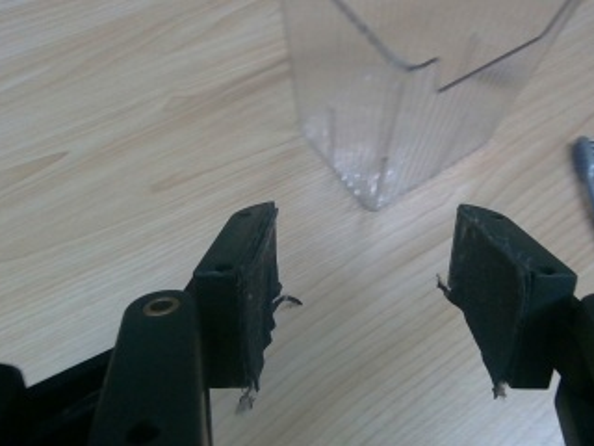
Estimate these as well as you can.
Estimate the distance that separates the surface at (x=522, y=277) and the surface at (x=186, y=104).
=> 0.248 m.
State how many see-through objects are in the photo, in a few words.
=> Just one
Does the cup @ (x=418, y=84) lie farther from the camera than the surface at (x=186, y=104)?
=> No.
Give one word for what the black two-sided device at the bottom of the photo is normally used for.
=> Gripping
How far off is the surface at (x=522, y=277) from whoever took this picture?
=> 0.071 m.
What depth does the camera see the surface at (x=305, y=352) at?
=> 0.194 m.
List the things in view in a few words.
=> Clear plastic container, black gripper jaws, light wood-grain surface, part of a dark bluish-grey object
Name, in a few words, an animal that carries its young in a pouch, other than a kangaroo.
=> A koala
